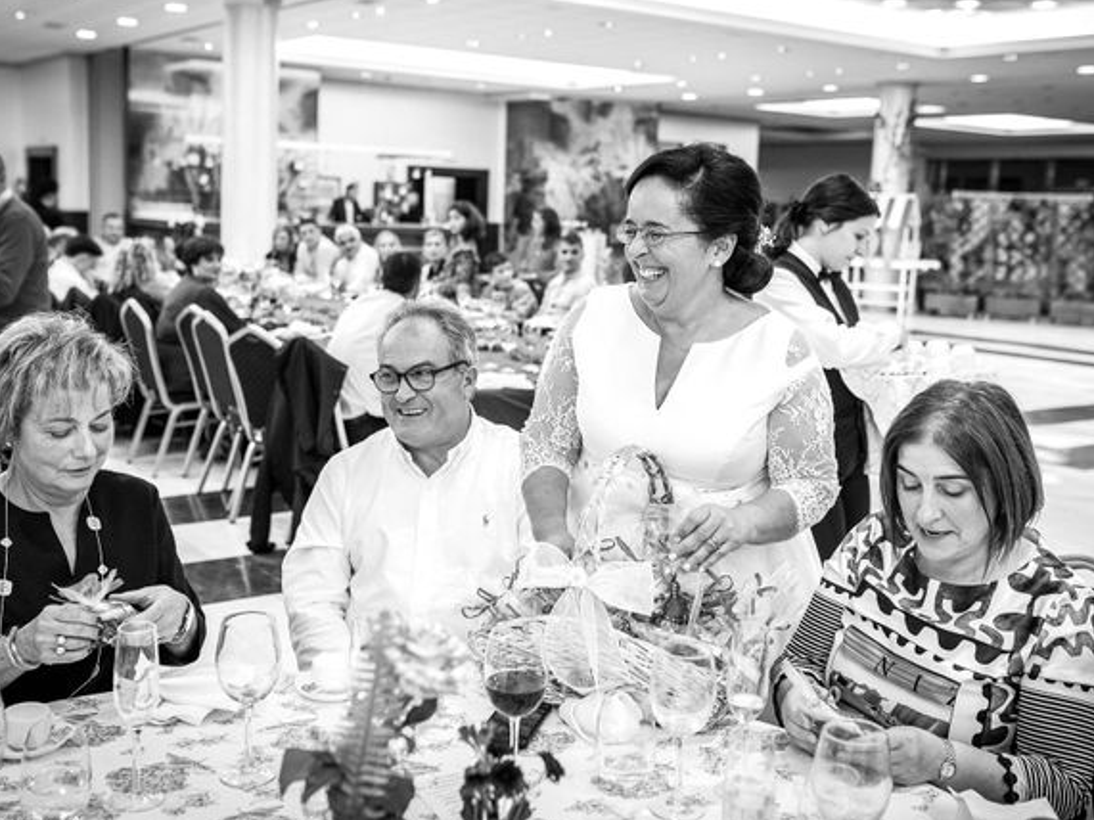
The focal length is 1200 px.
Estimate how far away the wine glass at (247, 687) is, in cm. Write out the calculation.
Edges: (247, 610), (247, 789)
Real size ~ 24.8 cm
Apparent size = 789 - 610 = 179 px
Depth = focal length * real size / apparent size = 1200 * 24.8 / 179 = 166.3 cm
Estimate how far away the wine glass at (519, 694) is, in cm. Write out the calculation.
Edges: (506, 620), (517, 753)
Real size ~ 19.0 cm
Apparent size = sqrt((517 - 506)**2 + (753 - 620)**2) = 133 px
Depth = focal length * real size / apparent size = 1200 * 19.0 / 133 = 171.4 cm
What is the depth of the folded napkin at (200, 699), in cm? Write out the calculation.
Edges: (156, 708), (238, 708)
Real size ~ 13.1 cm
Apparent size = 238 - 156 = 82 px
Depth = focal length * real size / apparent size = 1200 * 13.1 / 82 = 191.7 cm
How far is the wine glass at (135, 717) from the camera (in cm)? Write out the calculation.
Edges: (136, 617), (135, 809)
Real size ~ 26.5 cm
Apparent size = sqrt((136 - 135)**2 + (809 - 617)**2) = 192 px
Depth = focal length * real size / apparent size = 1200 * 26.5 / 192 = 165.6 cm
